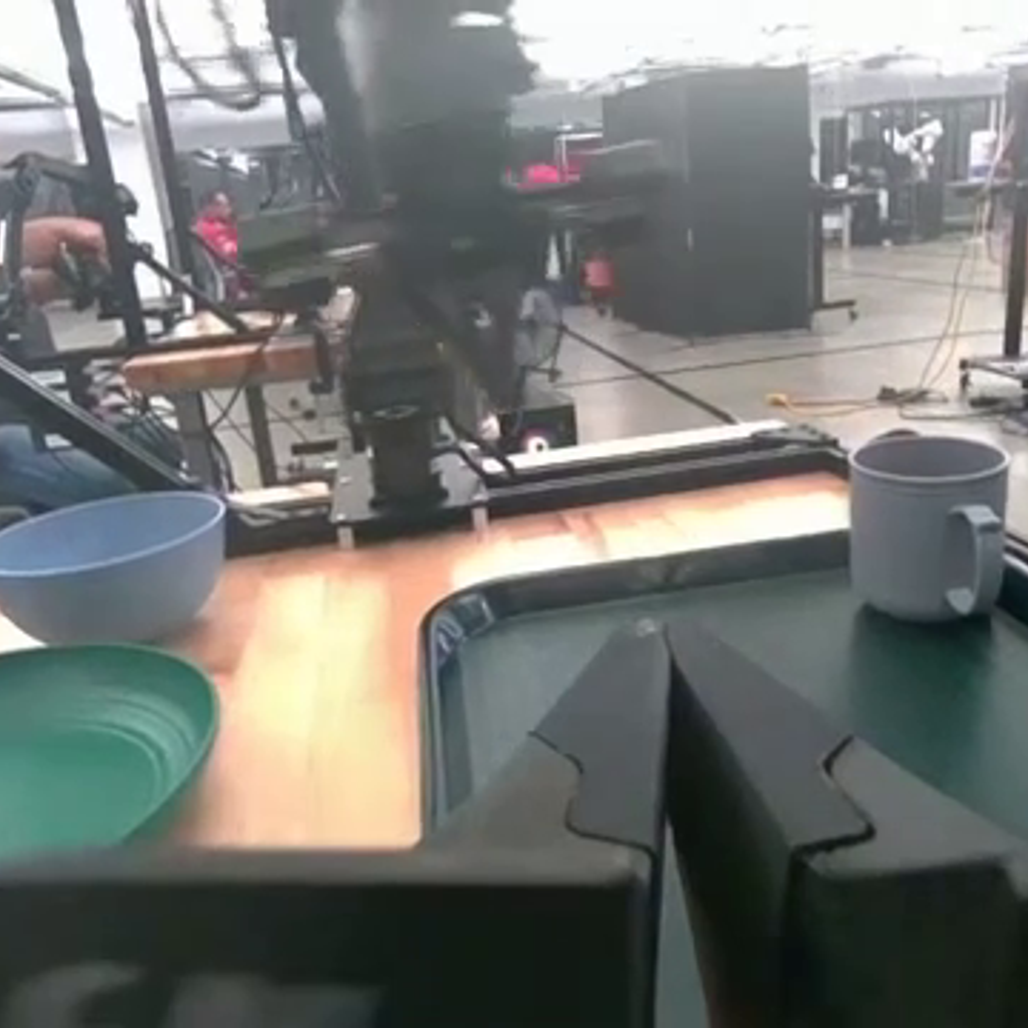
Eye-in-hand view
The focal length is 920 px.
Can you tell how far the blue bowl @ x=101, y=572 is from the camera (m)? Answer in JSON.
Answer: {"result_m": 0.533}
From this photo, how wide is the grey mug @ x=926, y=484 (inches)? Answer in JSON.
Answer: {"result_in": 3.2}
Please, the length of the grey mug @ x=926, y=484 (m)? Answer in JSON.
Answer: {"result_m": 0.116}
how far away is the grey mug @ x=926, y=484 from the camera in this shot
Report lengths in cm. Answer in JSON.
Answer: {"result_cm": 51.1}
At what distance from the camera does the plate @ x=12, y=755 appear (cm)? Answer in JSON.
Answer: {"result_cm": 46.5}
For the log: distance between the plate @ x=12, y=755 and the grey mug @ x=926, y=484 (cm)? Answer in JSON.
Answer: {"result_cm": 50.5}
